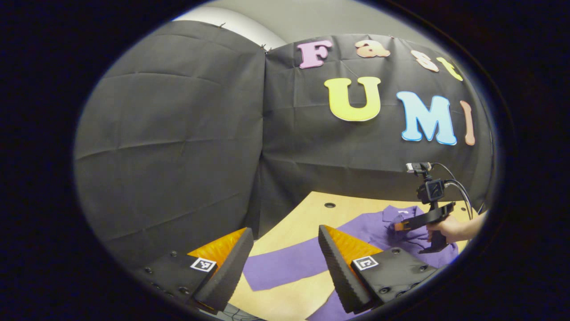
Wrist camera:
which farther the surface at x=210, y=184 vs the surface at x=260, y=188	the surface at x=260, y=188
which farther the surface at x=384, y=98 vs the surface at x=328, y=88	the surface at x=328, y=88
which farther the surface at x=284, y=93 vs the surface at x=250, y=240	the surface at x=284, y=93
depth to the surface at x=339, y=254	8.0 centimeters
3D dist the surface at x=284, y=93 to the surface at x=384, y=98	74.0 centimeters
